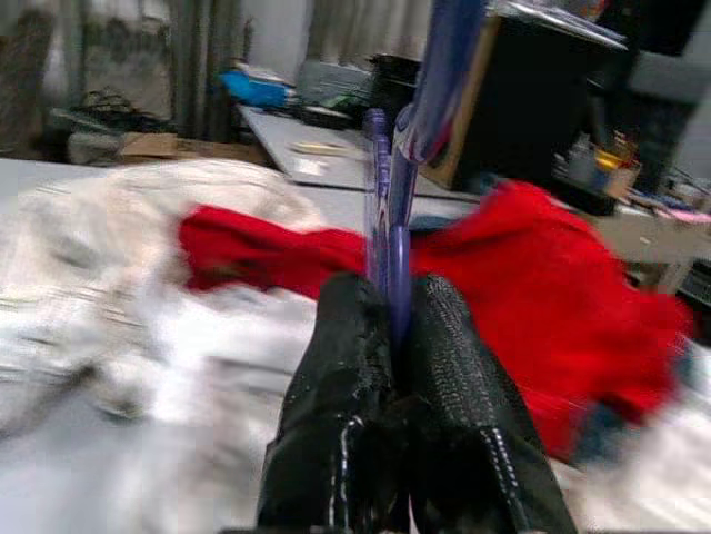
Between the surface at (91, 219) and the surface at (291, 226), the one closer to the camera is the surface at (91, 219).
Between the surface at (564, 513) and the surface at (634, 338), the one closer to the camera is the surface at (564, 513).
Between the surface at (638, 299) and the surface at (632, 217), the one closer to the camera is the surface at (638, 299).
The range from the camera to the surface at (269, 295) is 0.27 m.
